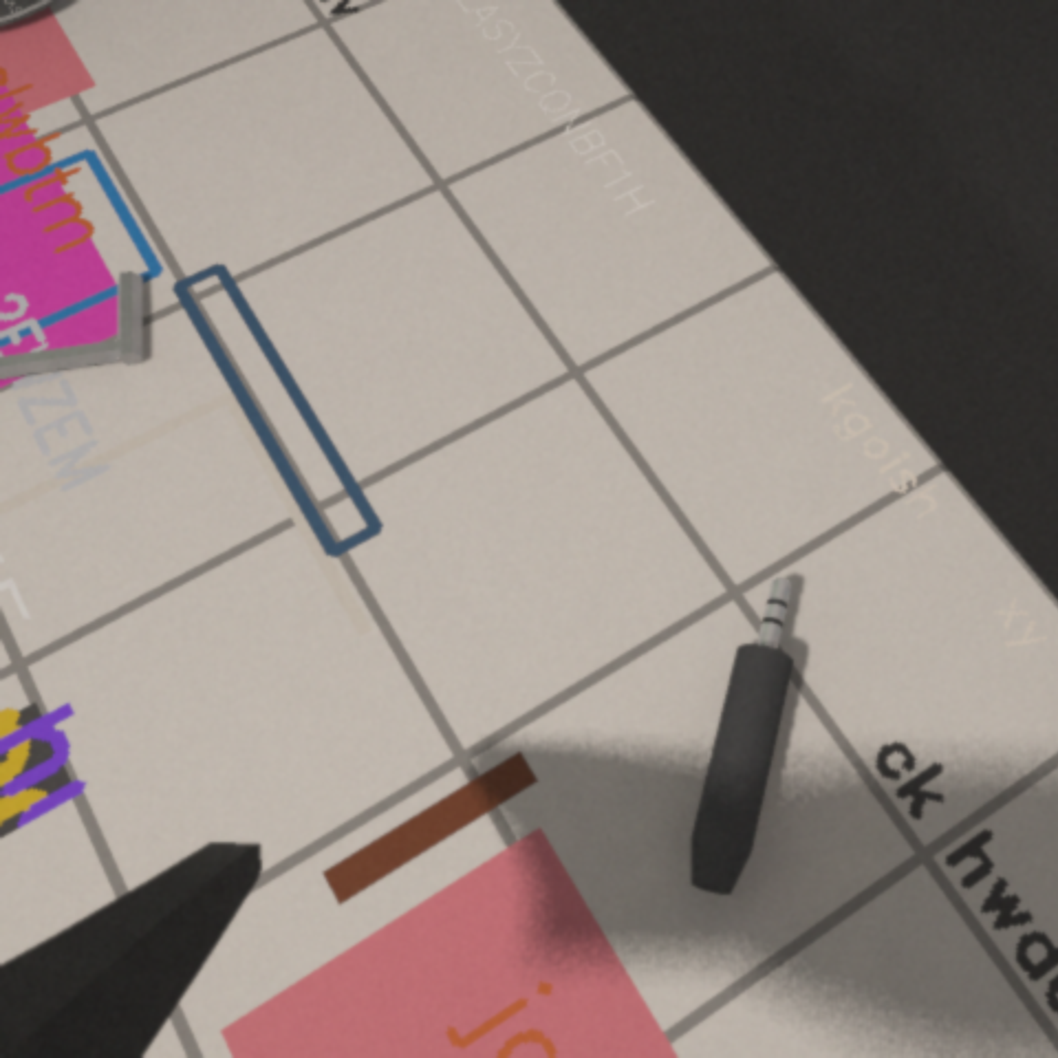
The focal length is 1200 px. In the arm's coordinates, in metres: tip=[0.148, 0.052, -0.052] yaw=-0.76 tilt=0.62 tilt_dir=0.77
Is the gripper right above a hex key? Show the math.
Hex key: pixel (91, 353)
Spot straight below the gripper: (691, 919)
Offset right in the image: about -0.114 m
Offset up in the image: about 0.096 m
Image right, in the arm's axes = (cos(yaw), sin(yaw)) = (cos(-0.76), sin(-0.76)) = (0.725, -0.689)
Image up, in the arm's axes = (-sin(yaw), cos(yaw)) = (0.689, 0.725)
Move = offset right * image right + offset up * image up = -0.114 * (0.725, -0.689) + 0.096 * (0.689, 0.725) = (-0.017, 0.148) m
New position = tip + move = (0.148, 0.052) + (-0.017, 0.148) = (0.131, 0.200) m
Length of the move = sqrt((-0.017)^2 + 0.148^2) = 0.149 m
Lined up (within 0.02 m)? 0.149 >= 0.02, so no
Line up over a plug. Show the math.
Plug: pixel (741, 752)
Spot straight below the gripper: (691, 919)
Offset right in the image: about 0.007 m
Offset up in the image: about 0.025 m
Image right, in the arm's axes = (cos(yaw), sin(yaw)) = (cos(-0.76), sin(-0.76)) = (0.725, -0.689)
Image up, in the arm's axes = (-sin(yaw), cos(yaw)) = (0.689, 0.725)
Move = offset right * image right + offset up * image up = 0.007 * (0.725, -0.689) + 0.025 * (0.689, 0.725) = (0.022, 0.013) m
New position = tip + move = (0.148, 0.052) + (0.022, 0.013) = (0.170, 0.065) m
Length of the move = sqrt(0.022^2 + 0.013^2) = 0.026 m
Lined up to begin with (within 0.02 m)? 0.026 >= 0.02, so no
